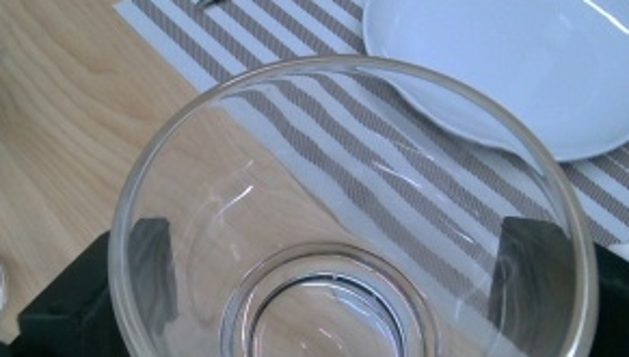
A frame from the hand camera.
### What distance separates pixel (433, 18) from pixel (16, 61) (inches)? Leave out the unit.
11.6

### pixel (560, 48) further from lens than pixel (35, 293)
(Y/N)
Y

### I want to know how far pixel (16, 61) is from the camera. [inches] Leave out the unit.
12.5

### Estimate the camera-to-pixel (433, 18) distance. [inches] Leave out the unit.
13.9

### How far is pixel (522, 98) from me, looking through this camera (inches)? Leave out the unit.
12.6

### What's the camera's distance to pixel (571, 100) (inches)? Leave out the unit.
12.7

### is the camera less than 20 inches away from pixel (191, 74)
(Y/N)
Y

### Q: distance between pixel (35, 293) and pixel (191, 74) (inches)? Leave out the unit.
6.5

